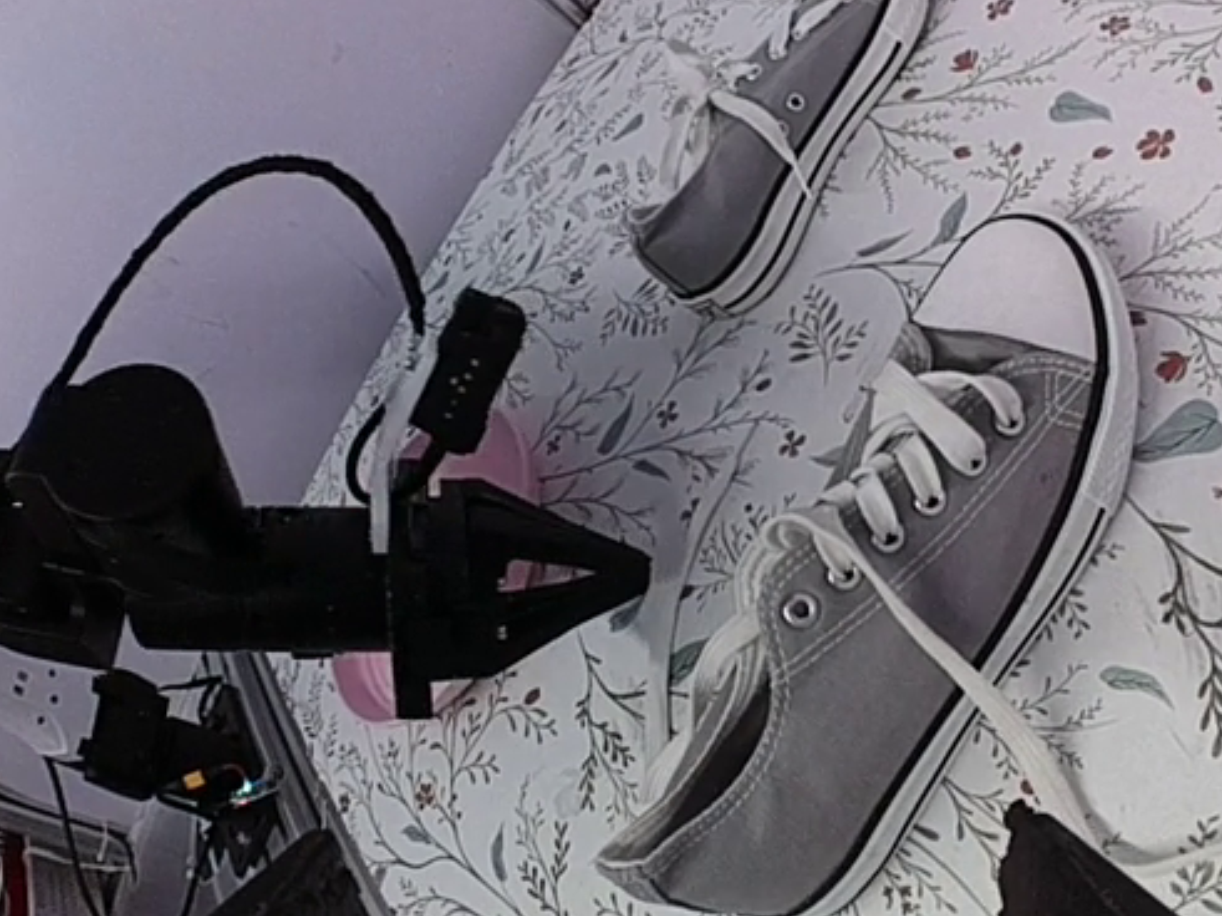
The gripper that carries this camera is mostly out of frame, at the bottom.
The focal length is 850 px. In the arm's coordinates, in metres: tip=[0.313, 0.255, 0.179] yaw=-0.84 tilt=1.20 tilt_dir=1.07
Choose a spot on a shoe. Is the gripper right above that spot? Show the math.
Shoe: at (767, 123)
Where the gripper would land: (1074, 895)
Error right in the picture ≈ -0.032 m
Error up in the picture ≈ 0.325 m
Picture right, in the arm's axes = (cos(yaw), sin(yaw)) = (cos(-0.84), sin(-0.84)) = (0.667, -0.745)
Picture up, in the arm's axes = (-sin(yaw), cos(yaw)) = (0.745, 0.667)
Move = error right × picture right + error up × picture up = -0.032 × (0.667, -0.745) + 0.325 × (0.745, 0.667) = (0.221, 0.241) m
Goal = tip + move = (0.313, 0.255) + (0.221, 0.241) = (0.534, 0.496) m
Length of the move = √(0.221² + 0.241²) = 0.327 m
Lined up (within 0.02 m)? 0.327 ≥ 0.02, so no
